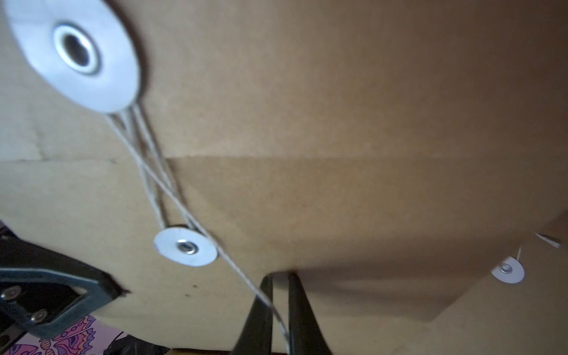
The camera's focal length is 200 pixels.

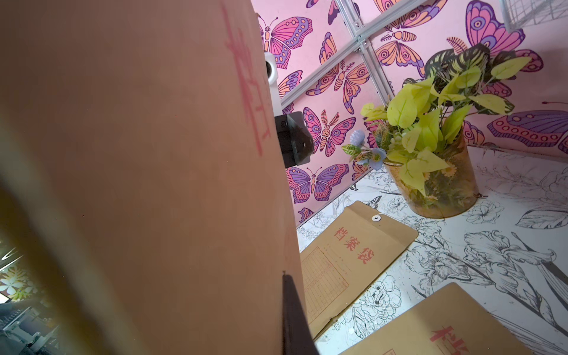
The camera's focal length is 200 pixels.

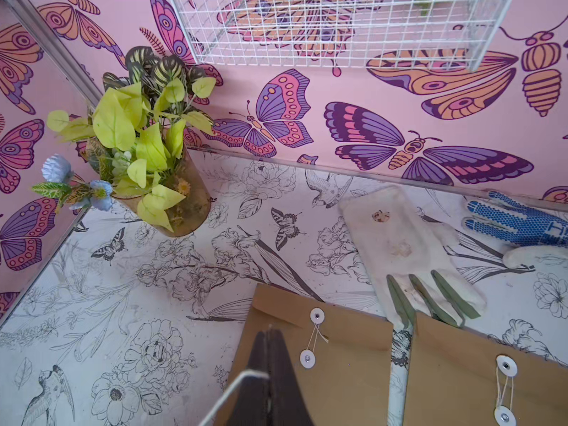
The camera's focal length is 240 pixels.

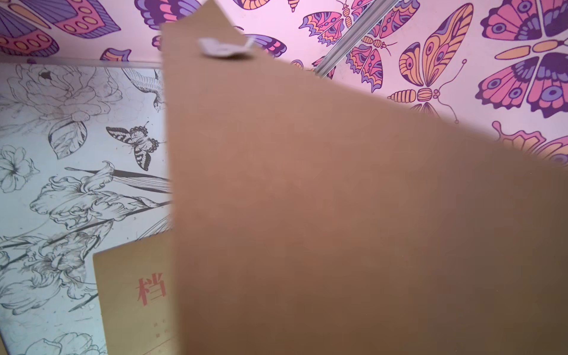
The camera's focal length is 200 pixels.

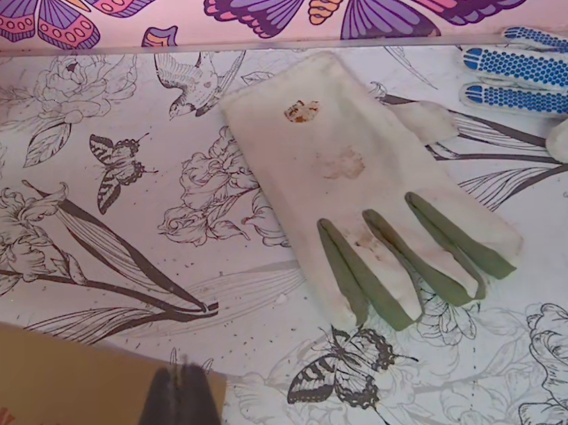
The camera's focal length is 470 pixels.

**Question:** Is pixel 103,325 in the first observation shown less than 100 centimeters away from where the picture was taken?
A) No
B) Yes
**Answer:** B) Yes

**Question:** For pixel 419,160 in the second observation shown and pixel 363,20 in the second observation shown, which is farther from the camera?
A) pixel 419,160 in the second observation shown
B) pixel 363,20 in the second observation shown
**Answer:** B) pixel 363,20 in the second observation shown

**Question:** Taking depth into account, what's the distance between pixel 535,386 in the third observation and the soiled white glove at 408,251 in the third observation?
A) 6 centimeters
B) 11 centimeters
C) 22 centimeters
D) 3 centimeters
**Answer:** C) 22 centimeters

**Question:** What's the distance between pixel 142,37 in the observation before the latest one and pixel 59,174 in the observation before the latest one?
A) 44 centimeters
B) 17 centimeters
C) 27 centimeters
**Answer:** C) 27 centimeters

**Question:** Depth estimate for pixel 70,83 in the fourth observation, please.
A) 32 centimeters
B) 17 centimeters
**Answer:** A) 32 centimeters

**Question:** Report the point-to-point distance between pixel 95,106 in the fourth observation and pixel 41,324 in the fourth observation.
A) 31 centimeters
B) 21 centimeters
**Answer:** A) 31 centimeters

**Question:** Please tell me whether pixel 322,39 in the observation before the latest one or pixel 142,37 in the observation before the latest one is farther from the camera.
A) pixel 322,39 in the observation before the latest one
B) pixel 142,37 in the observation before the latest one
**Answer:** A) pixel 322,39 in the observation before the latest one

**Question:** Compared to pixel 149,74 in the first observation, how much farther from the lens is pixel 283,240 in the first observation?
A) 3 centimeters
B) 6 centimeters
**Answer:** A) 3 centimeters

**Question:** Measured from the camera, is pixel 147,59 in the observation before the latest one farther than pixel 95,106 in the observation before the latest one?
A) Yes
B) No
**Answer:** A) Yes

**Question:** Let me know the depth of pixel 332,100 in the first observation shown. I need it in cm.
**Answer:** 4 centimeters.

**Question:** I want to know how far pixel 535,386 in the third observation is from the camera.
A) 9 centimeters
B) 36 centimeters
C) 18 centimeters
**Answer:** B) 36 centimeters

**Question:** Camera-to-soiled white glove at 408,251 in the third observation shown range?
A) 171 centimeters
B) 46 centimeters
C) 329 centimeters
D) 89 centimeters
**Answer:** B) 46 centimeters

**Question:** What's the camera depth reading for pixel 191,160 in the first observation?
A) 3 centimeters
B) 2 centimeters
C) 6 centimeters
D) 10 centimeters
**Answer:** C) 6 centimeters

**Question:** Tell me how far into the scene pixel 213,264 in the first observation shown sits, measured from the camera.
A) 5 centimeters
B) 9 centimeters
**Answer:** B) 9 centimeters

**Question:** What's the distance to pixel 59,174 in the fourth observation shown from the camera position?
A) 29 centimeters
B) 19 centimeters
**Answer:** A) 29 centimeters

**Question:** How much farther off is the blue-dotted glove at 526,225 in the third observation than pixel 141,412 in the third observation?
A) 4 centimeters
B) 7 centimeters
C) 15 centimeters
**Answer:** B) 7 centimeters

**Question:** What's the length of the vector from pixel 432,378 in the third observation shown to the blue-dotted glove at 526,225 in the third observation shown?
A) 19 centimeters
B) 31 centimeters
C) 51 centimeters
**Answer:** B) 31 centimeters

